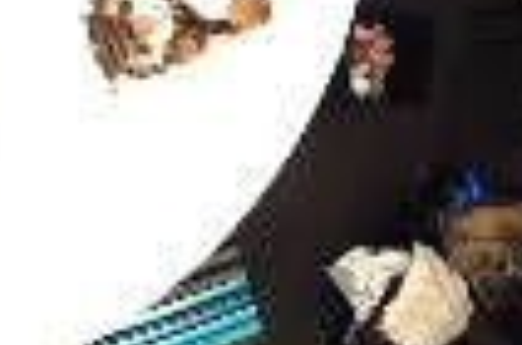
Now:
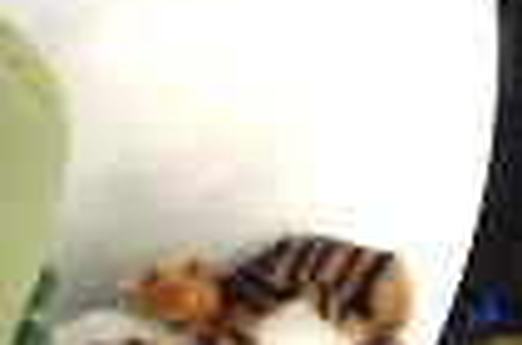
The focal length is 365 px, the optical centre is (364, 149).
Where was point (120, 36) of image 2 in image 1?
out of view
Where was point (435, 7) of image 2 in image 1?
out of view
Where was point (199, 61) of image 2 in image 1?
out of view
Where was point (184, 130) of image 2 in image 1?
out of view
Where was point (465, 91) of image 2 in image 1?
out of view
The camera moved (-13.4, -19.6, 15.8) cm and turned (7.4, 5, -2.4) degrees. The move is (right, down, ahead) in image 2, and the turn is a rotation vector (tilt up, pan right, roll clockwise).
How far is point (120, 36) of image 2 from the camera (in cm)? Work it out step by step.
In image 1: out of view, so can't triangulate
Depth ≈ 13.7 cm
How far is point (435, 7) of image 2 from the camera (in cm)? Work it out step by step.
In image 1: out of view, so can't triangulate
Depth ≈ 25.1 cm
